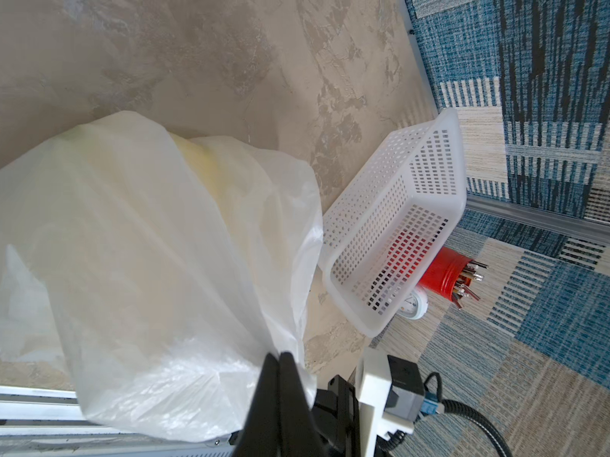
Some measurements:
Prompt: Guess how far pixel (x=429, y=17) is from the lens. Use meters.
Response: It's about 0.472 meters away.

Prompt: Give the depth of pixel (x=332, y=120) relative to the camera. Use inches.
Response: It's about 16.7 inches away.

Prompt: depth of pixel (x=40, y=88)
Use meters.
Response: Depth: 0.205 meters.

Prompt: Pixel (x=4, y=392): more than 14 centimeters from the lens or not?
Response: yep

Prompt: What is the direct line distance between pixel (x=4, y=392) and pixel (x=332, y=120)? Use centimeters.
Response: Roughly 53.0 centimeters in a straight line.

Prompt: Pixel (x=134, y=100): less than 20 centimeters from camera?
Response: nope

